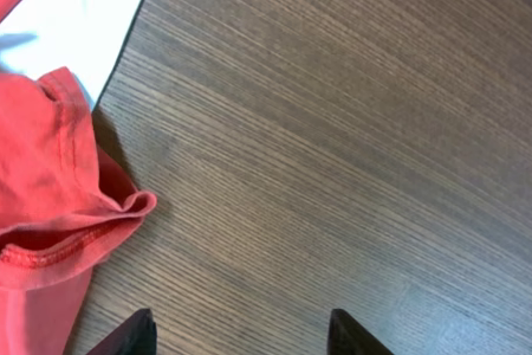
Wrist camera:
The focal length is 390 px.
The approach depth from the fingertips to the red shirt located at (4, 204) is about 0.088 meters.
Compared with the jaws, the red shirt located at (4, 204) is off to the left.
